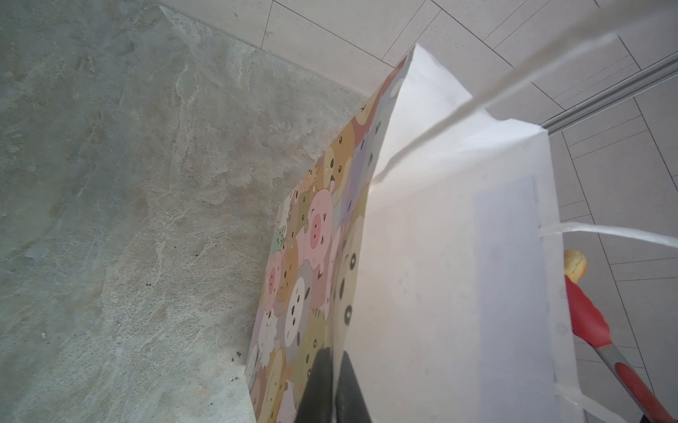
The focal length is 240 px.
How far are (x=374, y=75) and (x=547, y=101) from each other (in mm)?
489

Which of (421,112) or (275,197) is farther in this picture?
(275,197)

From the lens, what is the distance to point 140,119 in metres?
0.317

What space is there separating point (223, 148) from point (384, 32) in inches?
14.71

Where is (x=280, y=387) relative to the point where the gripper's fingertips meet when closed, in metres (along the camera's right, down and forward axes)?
(-0.022, 0.023, 0.021)

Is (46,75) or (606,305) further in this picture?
(606,305)

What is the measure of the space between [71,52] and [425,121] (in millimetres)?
447

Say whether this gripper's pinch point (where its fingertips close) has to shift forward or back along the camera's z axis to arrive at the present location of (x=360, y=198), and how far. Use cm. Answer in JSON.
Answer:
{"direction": "back", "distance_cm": 2.3}

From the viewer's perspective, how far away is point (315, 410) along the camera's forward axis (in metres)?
0.065

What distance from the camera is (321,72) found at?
0.513 metres

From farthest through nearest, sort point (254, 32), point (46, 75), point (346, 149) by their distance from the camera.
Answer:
point (254, 32)
point (46, 75)
point (346, 149)

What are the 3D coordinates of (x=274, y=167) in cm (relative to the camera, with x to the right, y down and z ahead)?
(-8.9, -9.0, 39.6)

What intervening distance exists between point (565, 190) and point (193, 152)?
0.924 m

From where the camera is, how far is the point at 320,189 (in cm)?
12.0

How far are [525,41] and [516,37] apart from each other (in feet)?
0.087

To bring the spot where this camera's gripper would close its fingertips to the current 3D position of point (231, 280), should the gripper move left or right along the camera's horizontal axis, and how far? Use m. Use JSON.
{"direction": "left", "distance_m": 0.129}

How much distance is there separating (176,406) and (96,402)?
72 millimetres

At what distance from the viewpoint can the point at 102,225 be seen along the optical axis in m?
0.270

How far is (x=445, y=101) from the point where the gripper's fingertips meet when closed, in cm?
11.4

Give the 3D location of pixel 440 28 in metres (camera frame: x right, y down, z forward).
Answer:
(0.215, -0.350, 0.450)

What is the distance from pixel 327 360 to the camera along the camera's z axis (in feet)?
0.274

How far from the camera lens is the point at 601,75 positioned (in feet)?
1.829

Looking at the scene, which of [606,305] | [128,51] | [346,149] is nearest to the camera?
[346,149]

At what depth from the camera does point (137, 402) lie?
0.245 meters

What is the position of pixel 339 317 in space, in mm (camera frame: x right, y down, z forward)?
(3, 24, 64)

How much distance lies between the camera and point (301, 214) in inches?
6.01

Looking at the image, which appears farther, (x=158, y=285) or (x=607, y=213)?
(x=607, y=213)
